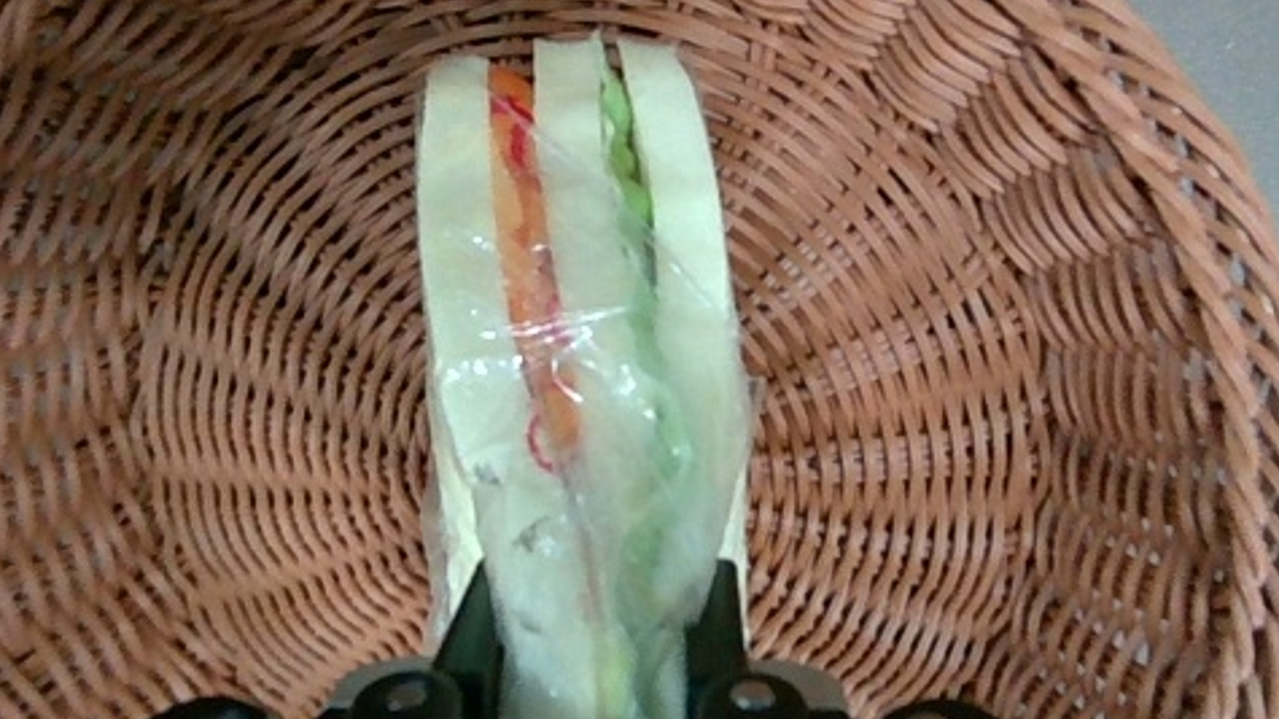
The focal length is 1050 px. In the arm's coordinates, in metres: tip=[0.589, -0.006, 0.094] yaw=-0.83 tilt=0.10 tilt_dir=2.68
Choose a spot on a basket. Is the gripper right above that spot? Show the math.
Basket: pixel (133, 445)
Going straight down, the gripper lands at: (611, 612)
Error right in the picture ≈ -0.132 m
Error up in the picture ≈ -0.007 m (measured parallel to the ground, though from here the point appears above the landing spot)
Picture right, in the arm's axes = (cos(yaw), sin(yaw)) = (cos(-0.83), sin(-0.83)) = (0.675, -0.738)
Picture up, in the arm's axes = (-sin(yaw), cos(yaw)) = (0.738, 0.675)
Move = error right × picture right + error up × picture up = -0.132 × (0.675, -0.738) + (-0.007) × (0.738, 0.675) = (-0.094, 0.093) m
New position = tip + move = (0.589, -0.006) + (-0.094, 0.093) = (0.495, 0.087) m
Distance to move = √((-0.094)² + 0.093²) = 0.132 m
Lined up (within 0.02 m)? 0.132 ≥ 0.02, so no
